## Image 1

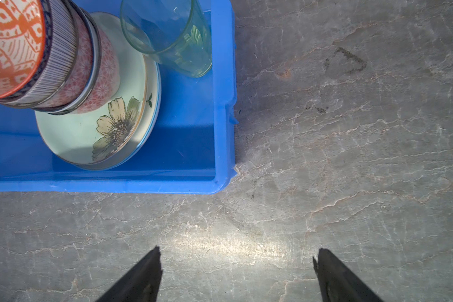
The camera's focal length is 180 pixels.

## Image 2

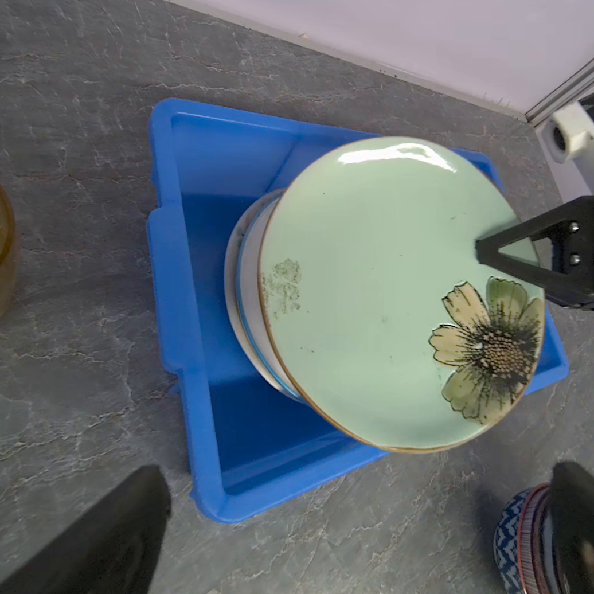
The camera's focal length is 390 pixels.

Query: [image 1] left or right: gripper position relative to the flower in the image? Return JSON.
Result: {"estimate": "right"}
